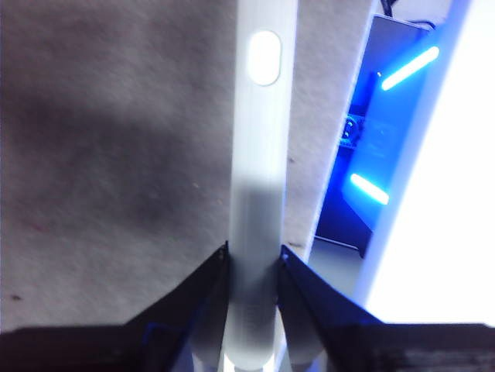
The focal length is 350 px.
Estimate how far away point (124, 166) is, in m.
0.190
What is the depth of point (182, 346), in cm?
7.4
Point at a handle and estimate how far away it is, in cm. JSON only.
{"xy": [258, 155], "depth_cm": 10.9}
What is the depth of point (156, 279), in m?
0.198
